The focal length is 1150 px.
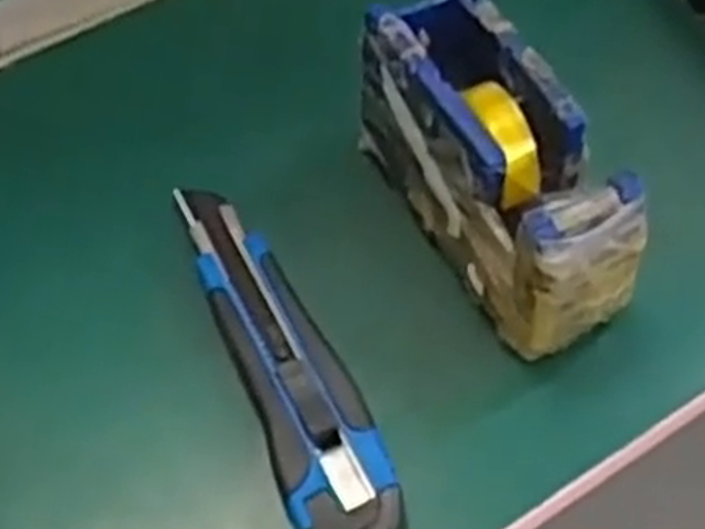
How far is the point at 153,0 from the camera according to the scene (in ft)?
1.817

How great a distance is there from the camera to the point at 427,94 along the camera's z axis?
41.7cm

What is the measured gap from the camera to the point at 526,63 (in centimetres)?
42.0

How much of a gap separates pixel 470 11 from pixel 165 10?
17.6 centimetres

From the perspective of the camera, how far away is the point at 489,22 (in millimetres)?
432

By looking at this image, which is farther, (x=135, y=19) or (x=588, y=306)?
(x=135, y=19)

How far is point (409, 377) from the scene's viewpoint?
1.453ft

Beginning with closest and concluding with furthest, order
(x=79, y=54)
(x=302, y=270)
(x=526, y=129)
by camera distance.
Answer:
(x=526, y=129)
(x=302, y=270)
(x=79, y=54)

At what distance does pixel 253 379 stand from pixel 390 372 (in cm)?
5.3

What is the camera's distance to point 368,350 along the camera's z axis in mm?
446

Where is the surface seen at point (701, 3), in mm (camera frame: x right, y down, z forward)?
(166, -124, 537)

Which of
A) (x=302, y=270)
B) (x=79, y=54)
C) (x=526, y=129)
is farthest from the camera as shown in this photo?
(x=79, y=54)

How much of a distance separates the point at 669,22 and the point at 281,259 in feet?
0.736

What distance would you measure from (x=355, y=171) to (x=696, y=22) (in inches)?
7.23

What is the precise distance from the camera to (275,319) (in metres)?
0.443

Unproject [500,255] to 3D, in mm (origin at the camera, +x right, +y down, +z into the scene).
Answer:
(53, -3, 413)

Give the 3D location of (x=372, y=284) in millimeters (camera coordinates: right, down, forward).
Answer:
(8, 8, 460)

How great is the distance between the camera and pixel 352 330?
1.474ft

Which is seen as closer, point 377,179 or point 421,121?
point 421,121

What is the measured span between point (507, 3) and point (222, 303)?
0.700 feet

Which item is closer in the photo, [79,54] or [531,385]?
[531,385]

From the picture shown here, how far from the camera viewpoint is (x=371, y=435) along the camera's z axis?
412 millimetres

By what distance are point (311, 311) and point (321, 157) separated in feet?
0.258
